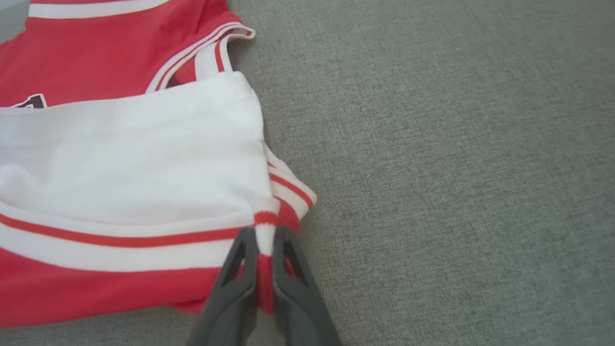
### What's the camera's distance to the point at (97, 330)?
~13 centimetres

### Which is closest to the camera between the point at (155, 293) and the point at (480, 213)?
the point at (155, 293)

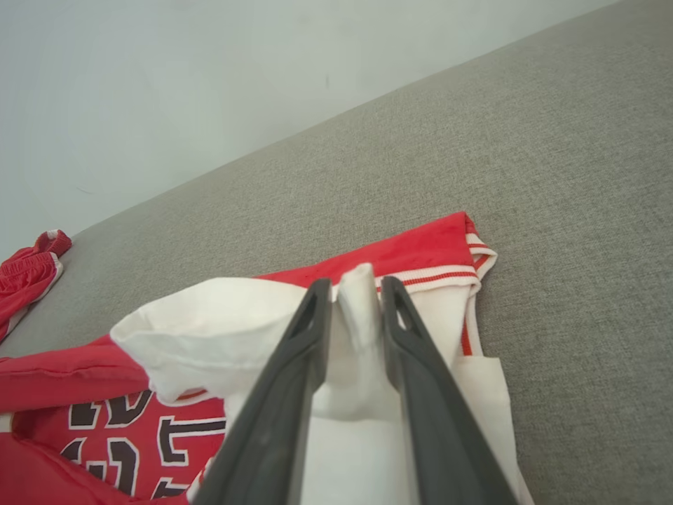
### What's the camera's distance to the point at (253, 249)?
~26 centimetres

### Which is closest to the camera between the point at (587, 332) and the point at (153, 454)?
the point at (587, 332)

